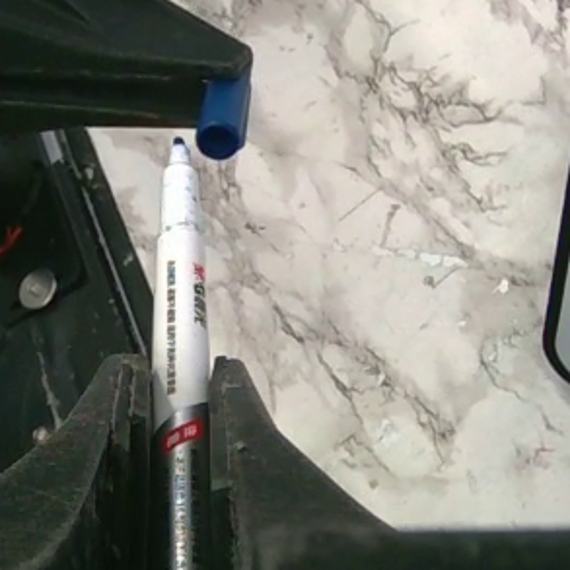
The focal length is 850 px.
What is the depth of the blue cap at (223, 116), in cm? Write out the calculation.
Actual span ≈ 2.0 cm
Opposite edges: (217, 159), (230, 80)
Span in the image = √((230 − 217)² + (159 − 80)²) = 80 px
Distance = focal length × actual span / span in the image = 850 × 2.0 / 80 = 21.2 cm
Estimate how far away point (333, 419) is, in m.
0.440
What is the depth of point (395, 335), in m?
0.442
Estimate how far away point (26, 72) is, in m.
0.193
